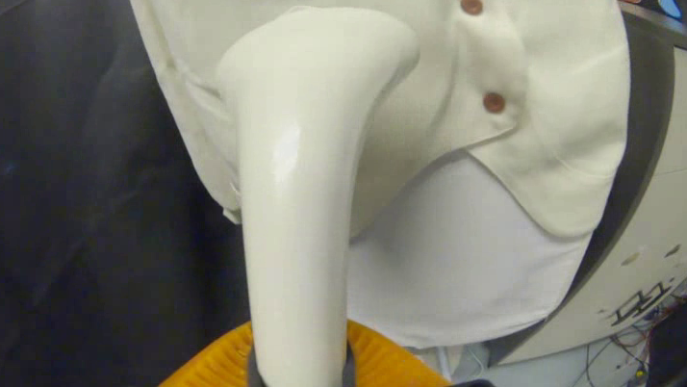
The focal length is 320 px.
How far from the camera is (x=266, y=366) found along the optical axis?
0.086m

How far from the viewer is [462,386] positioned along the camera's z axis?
70 millimetres

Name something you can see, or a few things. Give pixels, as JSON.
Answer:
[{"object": "plain white panel", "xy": [461, 261]}]

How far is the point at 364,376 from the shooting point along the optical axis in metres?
0.087

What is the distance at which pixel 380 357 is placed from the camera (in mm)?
100

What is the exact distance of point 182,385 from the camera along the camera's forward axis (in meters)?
0.073

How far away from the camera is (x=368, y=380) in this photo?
8.5cm
